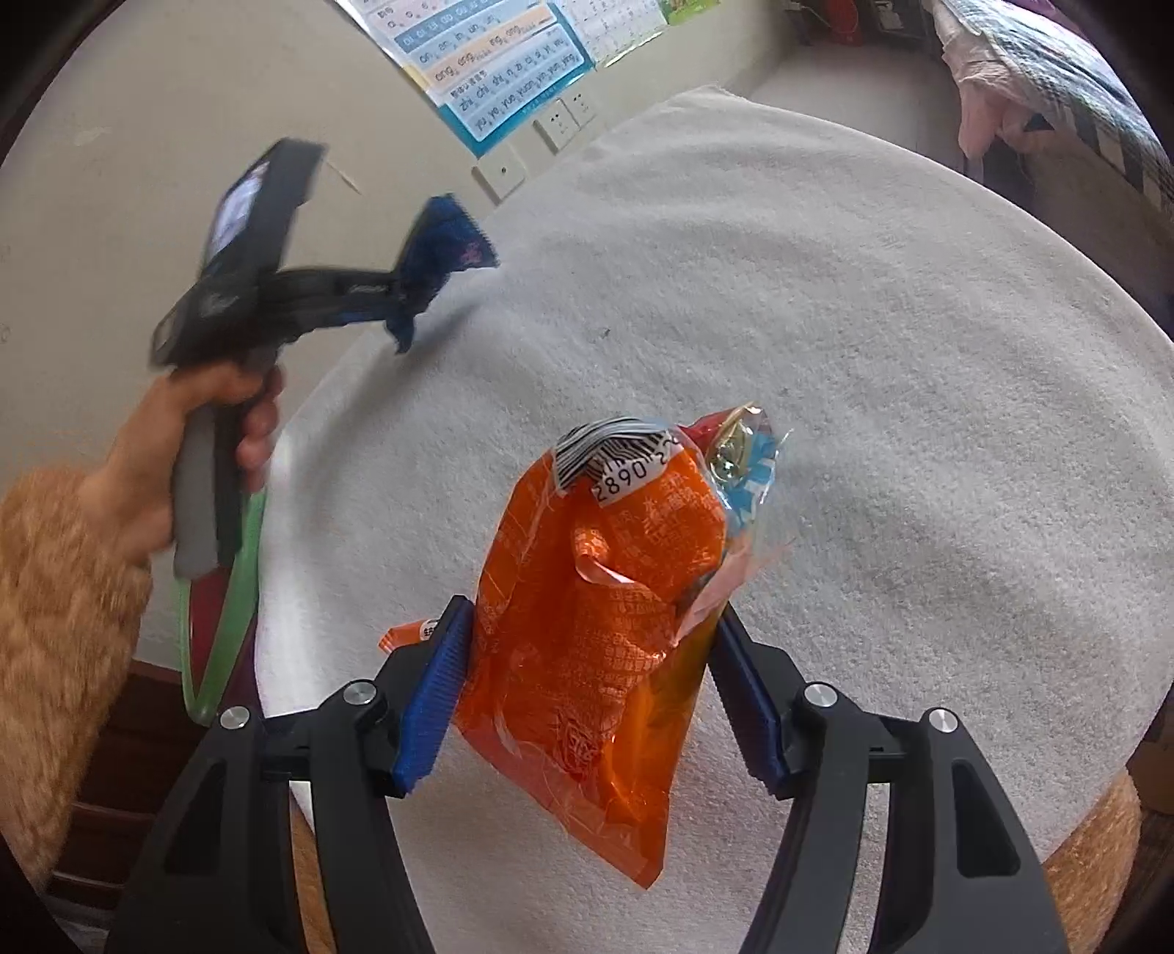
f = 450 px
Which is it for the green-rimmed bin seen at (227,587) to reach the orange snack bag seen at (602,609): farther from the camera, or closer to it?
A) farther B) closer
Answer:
B)
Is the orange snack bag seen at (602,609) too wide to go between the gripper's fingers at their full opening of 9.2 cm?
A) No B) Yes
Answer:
A)
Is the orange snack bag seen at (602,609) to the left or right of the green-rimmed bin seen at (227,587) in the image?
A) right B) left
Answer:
A)
